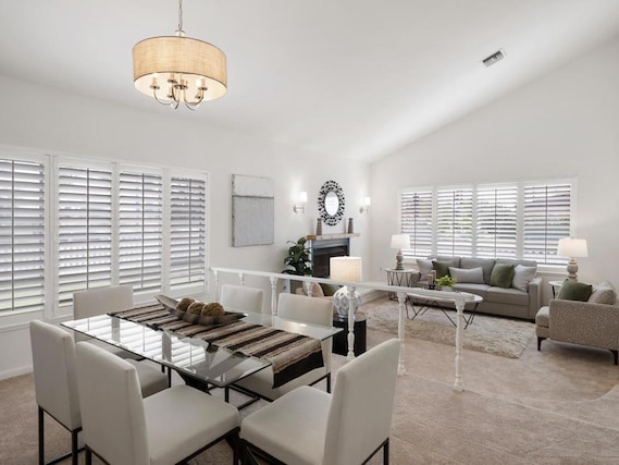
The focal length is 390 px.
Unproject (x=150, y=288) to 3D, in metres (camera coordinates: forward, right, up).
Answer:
(4.19, -1.75, -0.61)

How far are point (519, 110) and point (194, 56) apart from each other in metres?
6.15

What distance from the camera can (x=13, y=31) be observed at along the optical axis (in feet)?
8.97

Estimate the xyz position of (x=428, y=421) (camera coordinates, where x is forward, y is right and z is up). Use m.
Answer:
(2.56, 0.78, -1.24)

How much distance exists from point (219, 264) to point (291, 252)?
1240 mm

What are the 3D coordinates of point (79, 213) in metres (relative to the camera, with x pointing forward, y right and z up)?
(3.60, -2.18, 0.18)

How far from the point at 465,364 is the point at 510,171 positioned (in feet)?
12.9

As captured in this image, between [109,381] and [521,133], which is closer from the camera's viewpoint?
[109,381]

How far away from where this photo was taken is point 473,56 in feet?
15.9

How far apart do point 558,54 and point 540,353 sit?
13.9 feet

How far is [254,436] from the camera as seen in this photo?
5.71ft

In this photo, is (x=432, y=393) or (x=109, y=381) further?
(x=432, y=393)

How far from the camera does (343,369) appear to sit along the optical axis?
1.46m

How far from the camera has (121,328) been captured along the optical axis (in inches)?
94.9

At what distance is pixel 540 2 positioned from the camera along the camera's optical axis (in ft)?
13.6

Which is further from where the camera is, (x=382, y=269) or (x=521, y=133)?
(x=382, y=269)

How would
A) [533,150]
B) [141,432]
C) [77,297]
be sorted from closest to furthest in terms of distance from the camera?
[141,432] < [77,297] < [533,150]

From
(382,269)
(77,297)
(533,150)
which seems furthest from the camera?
(382,269)

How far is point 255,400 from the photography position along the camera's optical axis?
2807 millimetres

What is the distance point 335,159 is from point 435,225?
2269 millimetres

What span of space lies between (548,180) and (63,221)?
669 centimetres

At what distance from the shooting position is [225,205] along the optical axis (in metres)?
4.96

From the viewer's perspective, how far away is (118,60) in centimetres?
327
